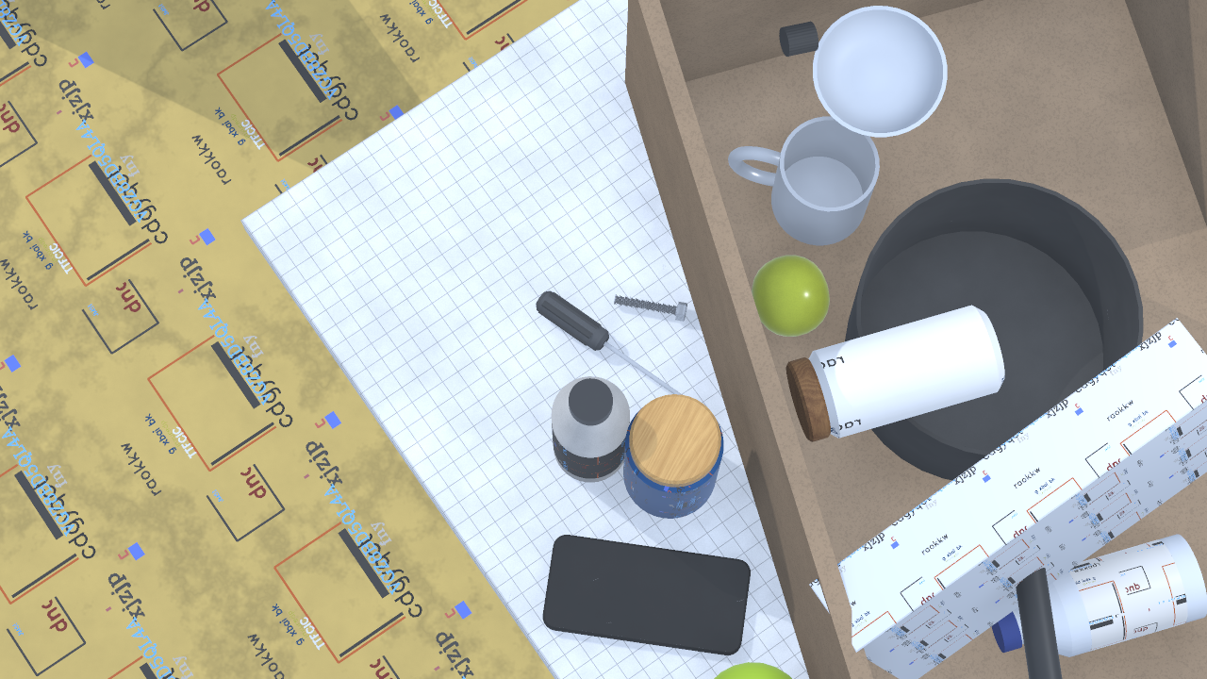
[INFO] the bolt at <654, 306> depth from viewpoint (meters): 1.88
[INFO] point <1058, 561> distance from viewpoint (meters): 1.72
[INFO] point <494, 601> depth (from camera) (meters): 2.78
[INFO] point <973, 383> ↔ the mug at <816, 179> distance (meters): 0.27
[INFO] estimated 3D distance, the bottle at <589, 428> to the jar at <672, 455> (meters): 0.06
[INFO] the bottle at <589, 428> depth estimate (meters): 1.73
